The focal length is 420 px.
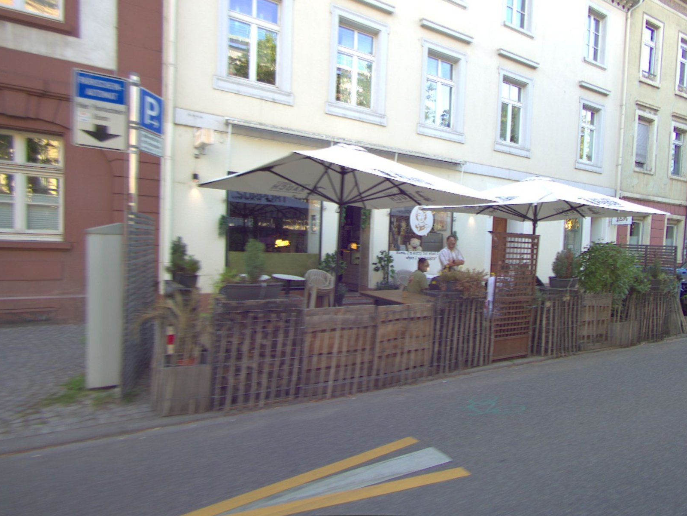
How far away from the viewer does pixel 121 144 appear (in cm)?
457

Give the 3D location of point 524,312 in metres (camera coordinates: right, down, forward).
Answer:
(2.78, 0.81, 6.35)

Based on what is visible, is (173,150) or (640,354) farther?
(173,150)

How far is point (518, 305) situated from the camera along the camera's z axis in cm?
630

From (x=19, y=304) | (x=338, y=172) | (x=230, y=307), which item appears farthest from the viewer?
(x=19, y=304)

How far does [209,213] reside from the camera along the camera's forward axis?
829cm

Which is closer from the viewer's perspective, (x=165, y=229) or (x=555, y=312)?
(x=555, y=312)

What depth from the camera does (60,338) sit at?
6.33m

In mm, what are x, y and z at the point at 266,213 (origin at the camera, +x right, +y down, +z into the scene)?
(-2428, -1357, 13549)

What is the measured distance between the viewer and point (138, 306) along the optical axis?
4.51 meters

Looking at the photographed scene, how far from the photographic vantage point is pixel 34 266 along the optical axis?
22.9 ft

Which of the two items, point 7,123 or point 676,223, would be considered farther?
point 676,223

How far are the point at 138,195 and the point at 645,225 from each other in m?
17.7

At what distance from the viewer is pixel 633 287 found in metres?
7.71

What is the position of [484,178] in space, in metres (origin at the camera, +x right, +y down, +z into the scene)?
(4.00, -2.16, 11.83)

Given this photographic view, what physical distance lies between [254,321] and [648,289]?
303 inches

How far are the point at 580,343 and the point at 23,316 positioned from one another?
9052mm

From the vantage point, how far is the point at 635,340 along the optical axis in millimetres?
7504

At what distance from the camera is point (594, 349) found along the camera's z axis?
679 cm

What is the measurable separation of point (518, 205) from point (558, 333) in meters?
4.53

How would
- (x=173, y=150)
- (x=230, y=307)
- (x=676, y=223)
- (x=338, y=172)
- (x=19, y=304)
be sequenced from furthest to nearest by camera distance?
(x=676, y=223) → (x=173, y=150) → (x=19, y=304) → (x=338, y=172) → (x=230, y=307)

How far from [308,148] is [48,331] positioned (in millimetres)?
4970

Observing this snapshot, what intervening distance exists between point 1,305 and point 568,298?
8984mm
